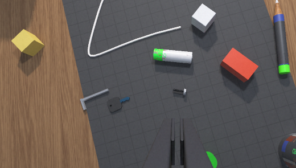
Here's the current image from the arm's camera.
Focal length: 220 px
distance from camera to the marker at (x=281, y=40) in inches? Answer in a sentence.
Answer: The camera is 14.6 in from the marker at (x=281, y=40).
What's the distance from my viewpoint to the block at (x=239, y=65) in inches? Tell me briefly.
Answer: About 14.5 in.
Estimate how far from the lens the bolt at (x=180, y=90) is. (Unit: inches) Answer in a sentence.
Answer: I'd estimate 15.8 in.
Camera distance of the hex key at (x=91, y=96) in inches? Tell me briefly.
Answer: Depth: 17.0 in.
Using depth, how far is the bolt at (x=180, y=90) from the block at (x=239, y=65) in inches? Tell me briefly.
Answer: Around 4.4 in, point to point.
So how far is the hex key at (x=91, y=96) from the marker at (x=281, y=40) in inches? Tell me briefly.
Answer: Approximately 14.1 in.
Estimate the distance from the camera to the spot at pixel (x=256, y=27). (Unit: inches) Tell me briefly.
Answer: Estimated at 15.8 in.
please estimate depth for the battery at (x=172, y=55)
(Unit: inches) Tell me briefly.
Answer: About 15.8 in.
